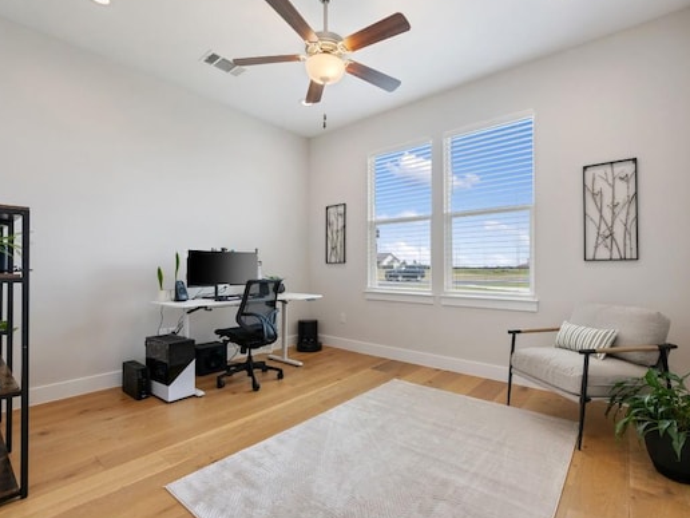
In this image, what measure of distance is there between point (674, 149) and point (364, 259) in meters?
3.06

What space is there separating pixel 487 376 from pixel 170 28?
13.4ft

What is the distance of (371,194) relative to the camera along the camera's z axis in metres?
4.71

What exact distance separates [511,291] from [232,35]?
10.9 feet

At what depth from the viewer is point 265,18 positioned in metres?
2.79

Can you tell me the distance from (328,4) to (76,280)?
297cm

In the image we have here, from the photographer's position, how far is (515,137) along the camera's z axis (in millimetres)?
3546

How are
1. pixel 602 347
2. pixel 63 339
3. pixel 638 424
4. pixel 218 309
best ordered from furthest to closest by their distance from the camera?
pixel 218 309 > pixel 63 339 > pixel 602 347 > pixel 638 424

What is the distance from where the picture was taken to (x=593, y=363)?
244 cm

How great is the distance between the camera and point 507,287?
358 cm

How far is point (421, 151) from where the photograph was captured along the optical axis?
4.25 metres

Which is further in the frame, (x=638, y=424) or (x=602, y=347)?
(x=602, y=347)

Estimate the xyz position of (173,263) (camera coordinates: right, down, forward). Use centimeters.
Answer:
(-176, 4, 381)

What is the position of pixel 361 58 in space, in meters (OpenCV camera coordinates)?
(0.15, -1.78, 3.33)

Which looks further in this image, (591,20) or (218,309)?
(218,309)

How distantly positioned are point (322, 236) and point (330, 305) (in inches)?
38.3

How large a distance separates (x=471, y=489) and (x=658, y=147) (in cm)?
281

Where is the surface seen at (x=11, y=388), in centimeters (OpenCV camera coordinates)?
(-153, 60, 170)

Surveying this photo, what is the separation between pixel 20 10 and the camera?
9.07ft

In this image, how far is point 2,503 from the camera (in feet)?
5.58

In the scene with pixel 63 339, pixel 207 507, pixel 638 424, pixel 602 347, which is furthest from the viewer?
pixel 63 339

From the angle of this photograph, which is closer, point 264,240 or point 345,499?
point 345,499

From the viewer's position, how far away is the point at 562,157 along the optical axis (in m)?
3.23
